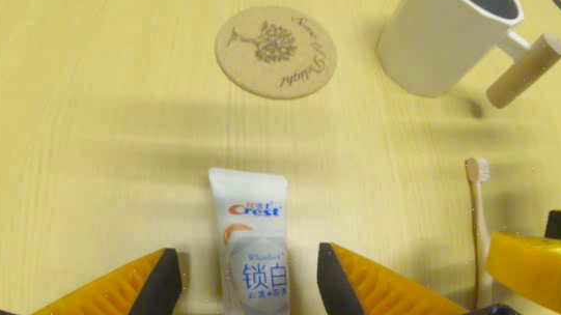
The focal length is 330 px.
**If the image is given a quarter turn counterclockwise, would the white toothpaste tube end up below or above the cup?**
below

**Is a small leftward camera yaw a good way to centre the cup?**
no

